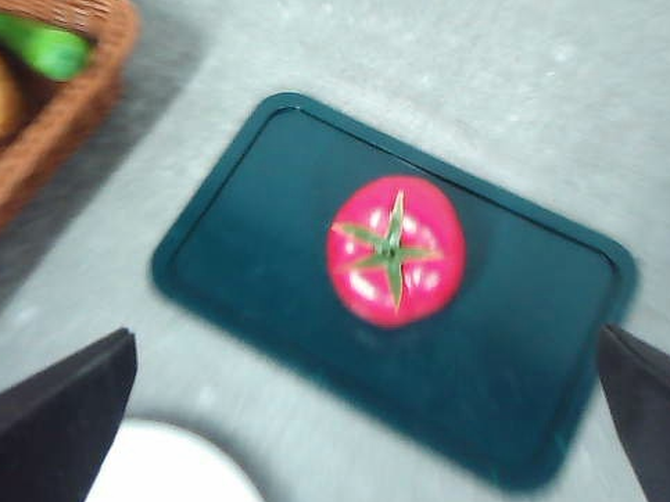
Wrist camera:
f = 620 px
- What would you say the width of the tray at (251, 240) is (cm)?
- Approx. 15.4 centimetres.
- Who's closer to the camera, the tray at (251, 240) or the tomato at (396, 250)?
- The tomato.
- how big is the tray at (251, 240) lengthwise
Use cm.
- Approx. 26.3 centimetres.
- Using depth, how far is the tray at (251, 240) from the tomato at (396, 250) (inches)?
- Approx. 4.6 inches.
